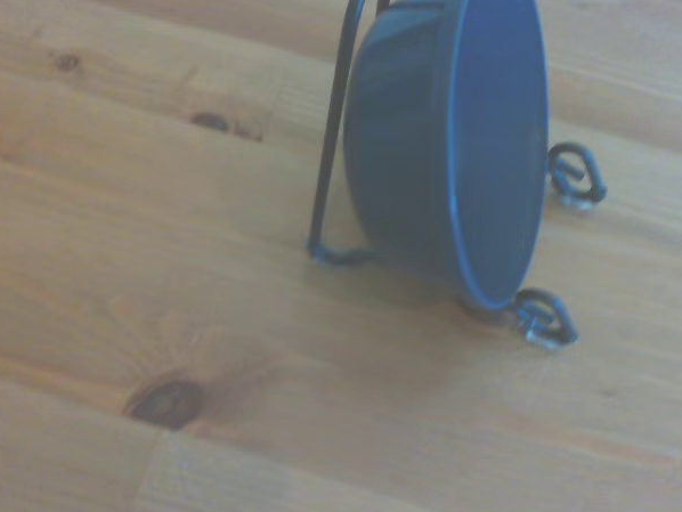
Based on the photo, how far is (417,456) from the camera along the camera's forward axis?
11.05 inches

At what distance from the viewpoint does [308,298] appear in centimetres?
30.6

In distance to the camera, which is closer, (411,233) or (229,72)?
(411,233)

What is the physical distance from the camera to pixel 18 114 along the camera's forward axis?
1.098ft

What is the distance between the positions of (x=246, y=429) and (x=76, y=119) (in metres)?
0.171

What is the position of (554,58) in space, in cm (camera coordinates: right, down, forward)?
(11.4, -10.6, 37.8)

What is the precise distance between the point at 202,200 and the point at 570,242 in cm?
17.2

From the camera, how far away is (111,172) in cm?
32.5

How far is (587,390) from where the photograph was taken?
0.299m

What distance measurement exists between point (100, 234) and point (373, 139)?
14.3cm

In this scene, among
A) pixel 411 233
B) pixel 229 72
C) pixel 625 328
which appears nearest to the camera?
pixel 411 233

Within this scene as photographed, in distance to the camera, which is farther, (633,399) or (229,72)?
(229,72)

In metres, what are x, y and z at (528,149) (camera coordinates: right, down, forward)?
(0.085, -0.048, 0.320)

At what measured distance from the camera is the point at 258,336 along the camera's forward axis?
297 millimetres

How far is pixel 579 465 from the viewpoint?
28.5 centimetres

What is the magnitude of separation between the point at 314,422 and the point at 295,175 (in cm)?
11.8

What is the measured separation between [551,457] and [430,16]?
0.178 m

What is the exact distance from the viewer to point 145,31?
36.2 centimetres

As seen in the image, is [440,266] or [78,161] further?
[78,161]

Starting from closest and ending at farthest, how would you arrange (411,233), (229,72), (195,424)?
1. (411,233)
2. (195,424)
3. (229,72)

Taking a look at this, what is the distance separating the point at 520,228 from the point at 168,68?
0.190m

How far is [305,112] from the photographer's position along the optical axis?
1.147 feet

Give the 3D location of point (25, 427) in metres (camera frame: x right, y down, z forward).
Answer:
(-0.123, 0.067, 0.274)
